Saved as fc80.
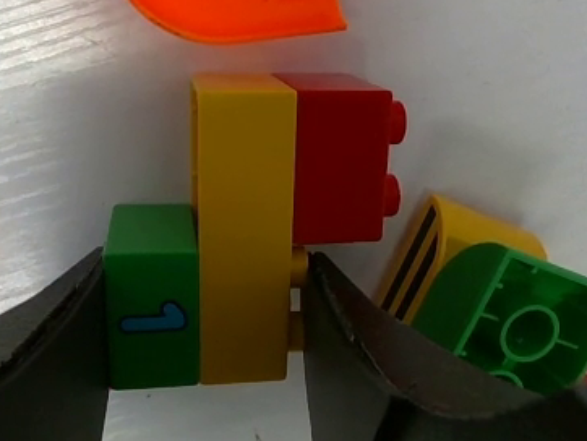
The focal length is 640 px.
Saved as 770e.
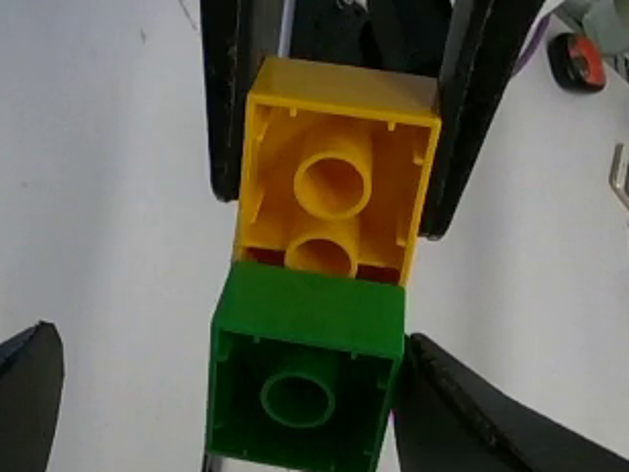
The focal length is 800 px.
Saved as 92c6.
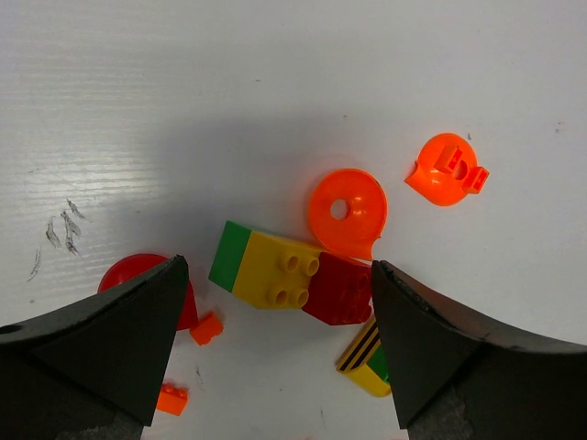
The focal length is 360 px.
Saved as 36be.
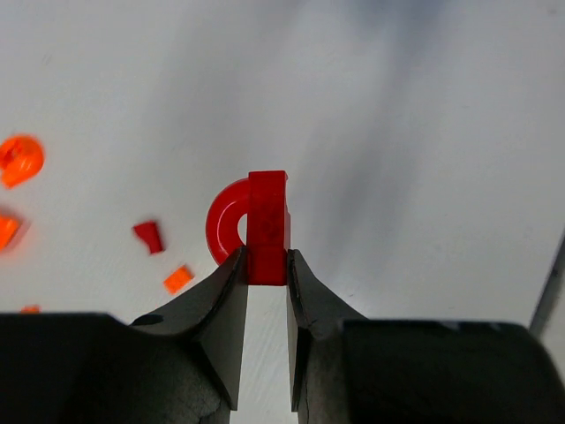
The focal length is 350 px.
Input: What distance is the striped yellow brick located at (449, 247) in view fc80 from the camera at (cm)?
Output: 15.0 centimetres
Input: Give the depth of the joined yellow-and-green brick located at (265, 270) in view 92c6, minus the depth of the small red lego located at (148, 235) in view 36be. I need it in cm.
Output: -16.8 centimetres
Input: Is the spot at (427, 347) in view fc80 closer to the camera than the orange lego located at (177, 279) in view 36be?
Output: yep
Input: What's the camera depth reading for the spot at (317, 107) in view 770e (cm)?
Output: 12.8 centimetres
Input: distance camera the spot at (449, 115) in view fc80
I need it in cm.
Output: 16.2 centimetres
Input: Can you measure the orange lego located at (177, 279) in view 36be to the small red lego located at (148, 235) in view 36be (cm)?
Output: 5.0 centimetres
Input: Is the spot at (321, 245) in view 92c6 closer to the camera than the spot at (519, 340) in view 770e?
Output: yep
